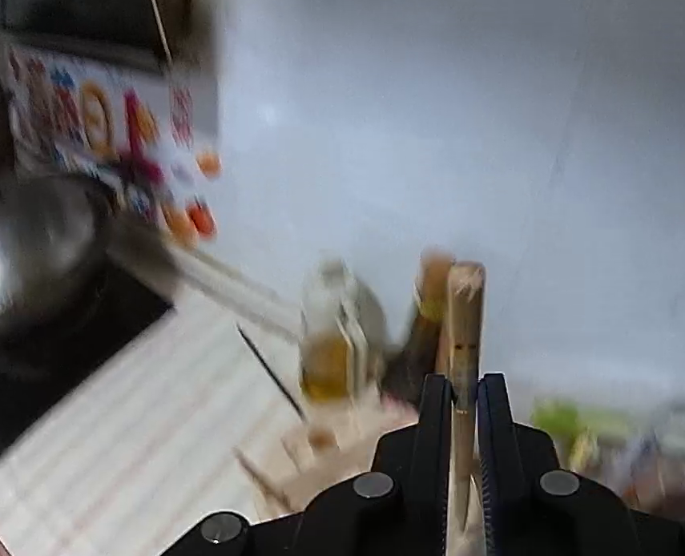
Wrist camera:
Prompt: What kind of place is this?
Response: It looks like a kitchen, with a pale striped countertop against a white wall.

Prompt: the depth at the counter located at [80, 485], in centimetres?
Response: approx. 47.0 centimeters

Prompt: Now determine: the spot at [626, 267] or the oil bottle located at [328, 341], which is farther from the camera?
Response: the oil bottle located at [328, 341]

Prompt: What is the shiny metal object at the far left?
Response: It is a metal pan or wok.

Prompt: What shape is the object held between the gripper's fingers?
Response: Long, thin and straight

